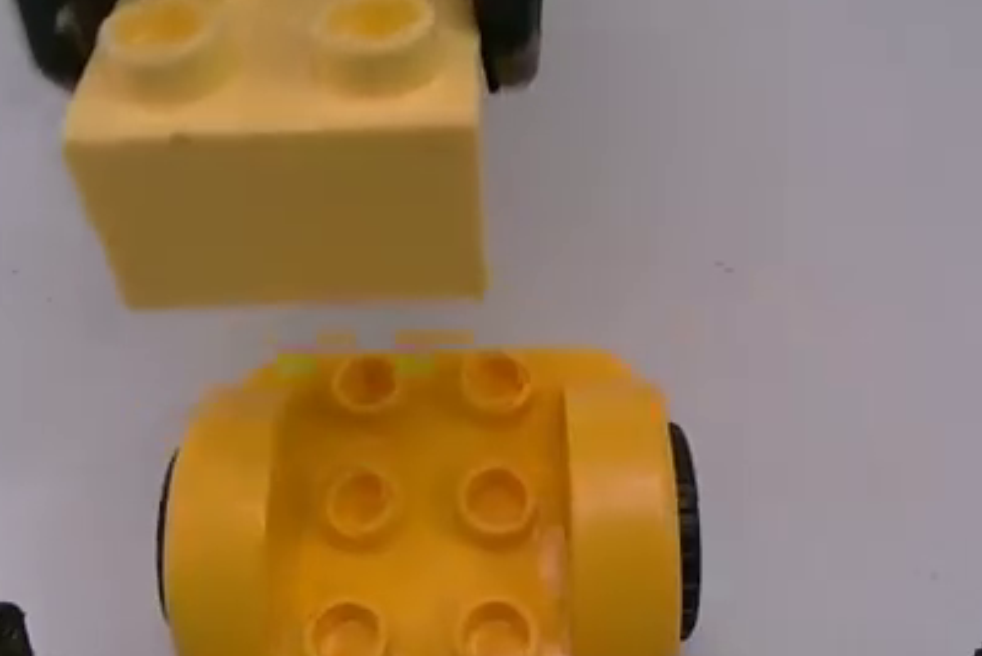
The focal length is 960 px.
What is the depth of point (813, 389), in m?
0.147
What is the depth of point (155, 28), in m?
0.076
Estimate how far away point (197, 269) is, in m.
0.079
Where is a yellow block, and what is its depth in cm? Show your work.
Pixel: (273, 114)
Opposite edges: (71, 109), (480, 96)
Size in pixels = √((480 − 71)² + (109 − 96)²) = 409 px
Physical size ≈ 3.1 cm
Depth = focal length × physical size ÷ size in pixels = 960 × 3.1 ÷ 409 = 7.3 cm
